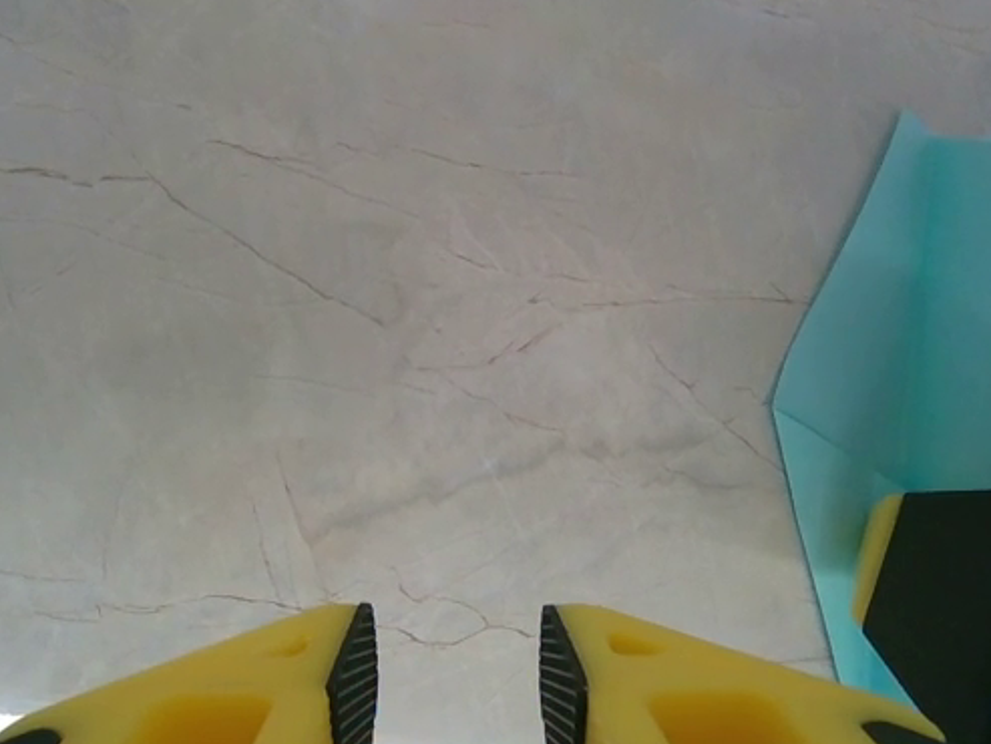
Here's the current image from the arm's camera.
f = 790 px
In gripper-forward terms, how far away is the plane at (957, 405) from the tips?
12.7 cm
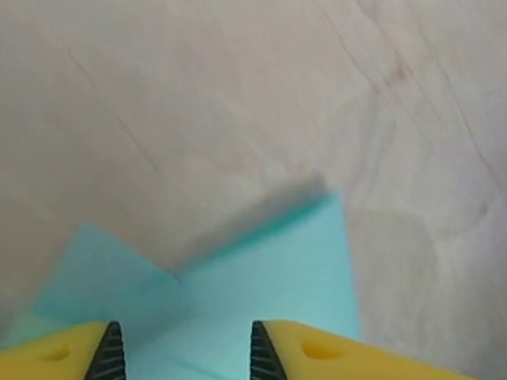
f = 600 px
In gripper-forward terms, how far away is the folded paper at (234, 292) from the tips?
1.7 cm
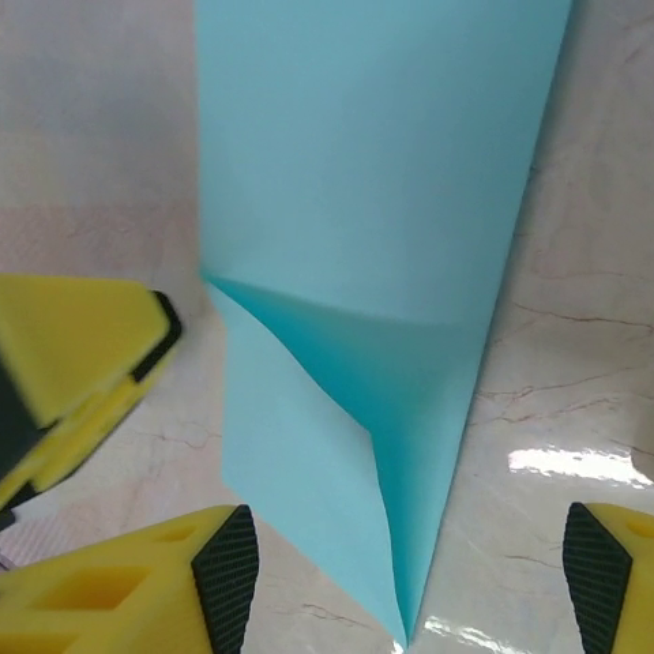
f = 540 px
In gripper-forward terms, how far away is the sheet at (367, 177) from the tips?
6.4 cm
